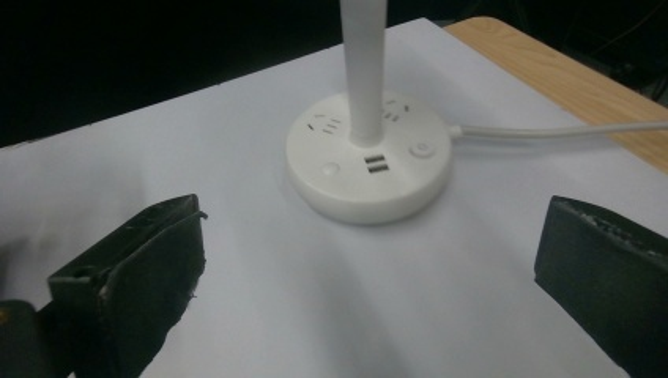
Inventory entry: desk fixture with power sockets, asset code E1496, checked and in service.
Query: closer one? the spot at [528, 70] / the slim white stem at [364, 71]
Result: the slim white stem at [364, 71]
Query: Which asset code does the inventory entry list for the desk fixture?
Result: The asset code listed for the desk fixture is E1496.
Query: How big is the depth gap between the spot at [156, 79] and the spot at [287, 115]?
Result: 0.094 m
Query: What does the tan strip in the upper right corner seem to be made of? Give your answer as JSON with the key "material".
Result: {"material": "wood"}
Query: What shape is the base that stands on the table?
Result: Round, like a thick disc
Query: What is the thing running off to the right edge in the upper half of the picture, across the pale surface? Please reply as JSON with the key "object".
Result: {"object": "white cable"}
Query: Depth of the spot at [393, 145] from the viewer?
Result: 0.231 m
